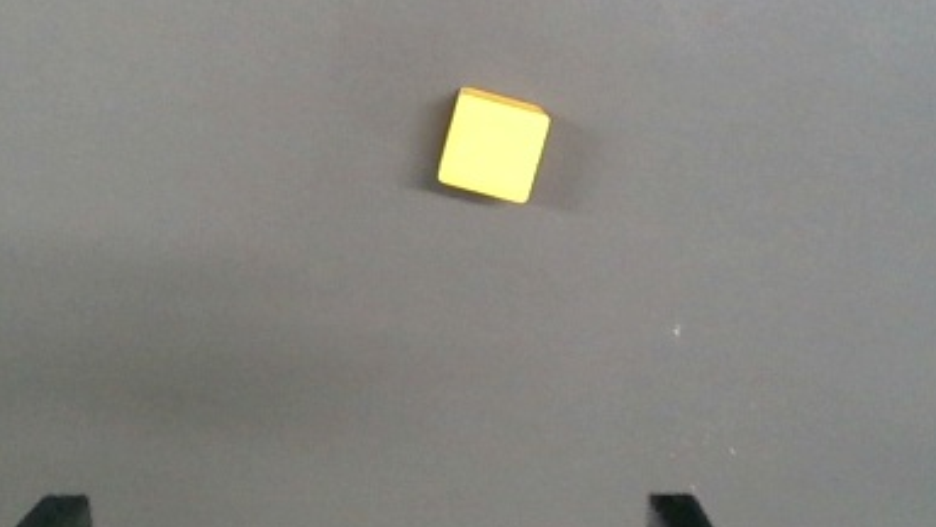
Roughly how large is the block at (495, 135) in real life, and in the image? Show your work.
Actual span ≈ 5.5 cm
Endpoints: (480, 196), (506, 97)
Span in pixels = √((506 - 480)² + (196 - 97)²) = 102 px
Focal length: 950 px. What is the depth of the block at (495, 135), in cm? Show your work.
Distance from the camera = focal length · actual span / span in pixels = 950 · 5.5 / 102 = 51.2 cm
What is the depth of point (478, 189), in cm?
51.4
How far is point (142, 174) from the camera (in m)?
0.573
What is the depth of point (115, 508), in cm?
61.3
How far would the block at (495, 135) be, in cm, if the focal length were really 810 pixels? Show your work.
Distance from the camera = focal length · actual span / span in pixels = 810 · 5.5 / 102 = 43.7 cm
